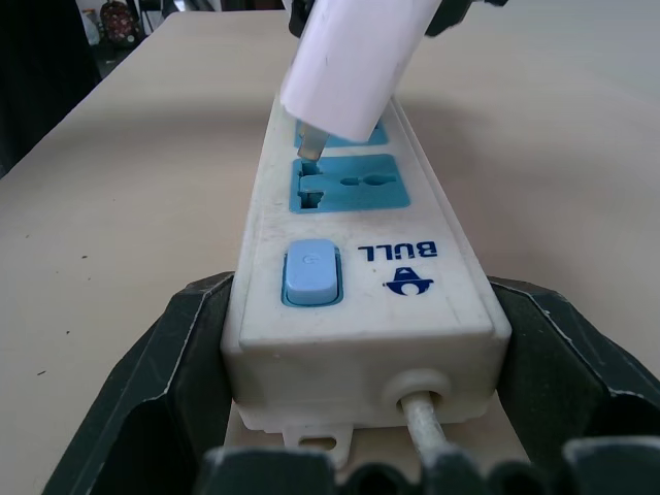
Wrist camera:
> Estimate how far from the lens the point at [355, 331] is. [centimetres]
Maybe 7.6 cm.
> What is the Euclidean distance between the point at [545, 310] and the point at [322, 324]? [centimetres]
Around 3.9 cm, point to point.
> Distance from camera: which is greater, the point at [88, 296] or the point at [424, 337]?
I'd go with the point at [88, 296].
> depth from camera for the point at [405, 281]
[centimetres]
That's 8.5 cm.
> In this picture, how far from the camera is the point at [545, 310]? [centimetres]
Approximately 7.0 cm.
> Give the depth of the point at [615, 351] relative to the camera. [centimetres]
The depth is 6.2 cm.
> what depth is the point at [322, 324] at
[centimetres]
7.8 cm, roughly.
